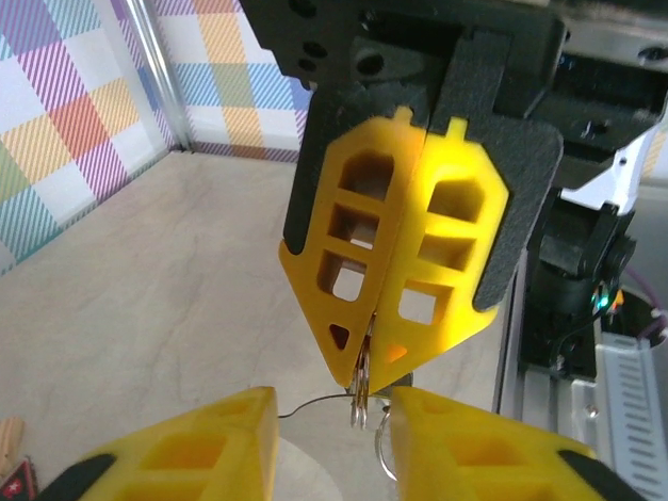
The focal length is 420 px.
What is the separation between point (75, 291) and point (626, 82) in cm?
66.0

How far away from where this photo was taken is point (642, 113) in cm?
9.8

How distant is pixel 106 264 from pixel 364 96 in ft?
2.111

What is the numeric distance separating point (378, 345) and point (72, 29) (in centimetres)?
85.8

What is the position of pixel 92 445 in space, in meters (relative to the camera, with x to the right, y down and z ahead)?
(-0.237, 0.191, 0.403)

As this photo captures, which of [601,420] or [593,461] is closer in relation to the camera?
[593,461]

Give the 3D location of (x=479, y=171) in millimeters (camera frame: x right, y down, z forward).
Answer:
(29, -16, 83)

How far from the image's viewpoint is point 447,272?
88mm

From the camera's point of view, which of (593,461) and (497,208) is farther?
(497,208)

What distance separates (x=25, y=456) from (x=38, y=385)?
8.8 centimetres

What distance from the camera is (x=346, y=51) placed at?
10.0 cm

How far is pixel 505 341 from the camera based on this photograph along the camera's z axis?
17.76 inches

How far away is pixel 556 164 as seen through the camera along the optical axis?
0.080 meters

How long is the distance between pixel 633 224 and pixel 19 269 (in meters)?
0.906

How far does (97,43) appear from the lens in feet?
2.451

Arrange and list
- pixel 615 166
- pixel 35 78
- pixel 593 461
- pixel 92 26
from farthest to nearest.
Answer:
pixel 92 26
pixel 35 78
pixel 615 166
pixel 593 461

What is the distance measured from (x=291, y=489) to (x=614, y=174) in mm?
380

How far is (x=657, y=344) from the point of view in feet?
1.395

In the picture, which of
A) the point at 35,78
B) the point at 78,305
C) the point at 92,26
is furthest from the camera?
the point at 92,26

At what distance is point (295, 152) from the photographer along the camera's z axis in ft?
2.917

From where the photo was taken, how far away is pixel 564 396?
15.51 inches

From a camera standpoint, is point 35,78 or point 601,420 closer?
point 601,420

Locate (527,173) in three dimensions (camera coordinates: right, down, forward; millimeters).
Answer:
(38, -15, 81)
